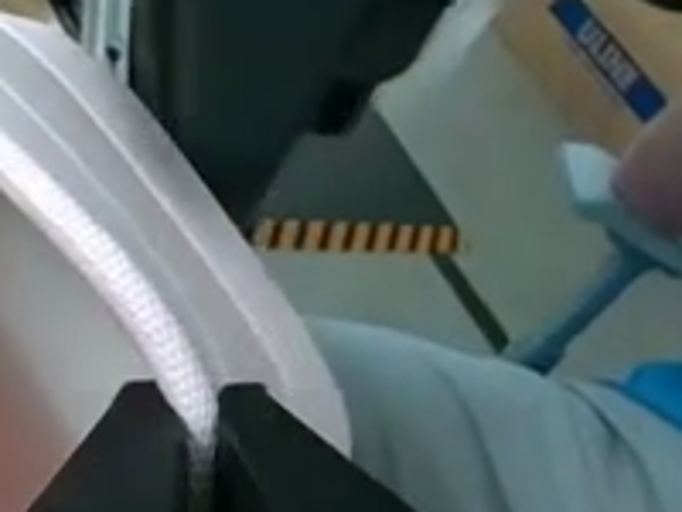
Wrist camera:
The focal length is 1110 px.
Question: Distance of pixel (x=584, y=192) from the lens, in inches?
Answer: The depth is 41.1 in.

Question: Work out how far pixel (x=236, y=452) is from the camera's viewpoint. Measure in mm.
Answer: Estimated at 88 mm.

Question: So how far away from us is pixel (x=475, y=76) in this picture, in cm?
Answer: Estimated at 337.1 cm.

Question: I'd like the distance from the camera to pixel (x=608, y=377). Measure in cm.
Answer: Approximately 116.0 cm.

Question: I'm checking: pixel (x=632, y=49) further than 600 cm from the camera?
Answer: No

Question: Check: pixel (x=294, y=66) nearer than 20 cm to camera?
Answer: Yes

